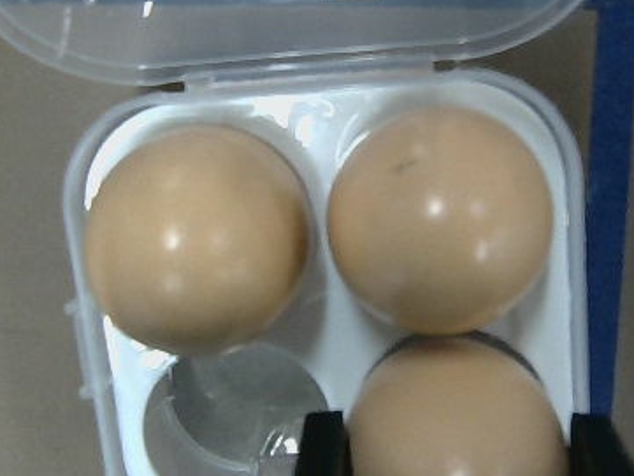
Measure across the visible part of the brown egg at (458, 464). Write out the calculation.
True size ≈ 3.8 cm
Edges: (353, 475), (566, 454)
Size in the image = sqrt((566 - 353)^2 + (475 - 454)^2) = 214 px
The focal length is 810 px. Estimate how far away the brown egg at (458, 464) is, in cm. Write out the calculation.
Distance = focal length * true size / size in the image = 810 * 3.8 / 214 = 14.4 cm
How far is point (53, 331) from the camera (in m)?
0.201
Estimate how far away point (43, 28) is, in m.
0.187
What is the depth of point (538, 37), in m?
0.185
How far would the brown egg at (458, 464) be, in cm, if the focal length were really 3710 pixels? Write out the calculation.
Distance = focal length * true size / size in the image = 3710 * 3.8 / 214 = 65.9 cm
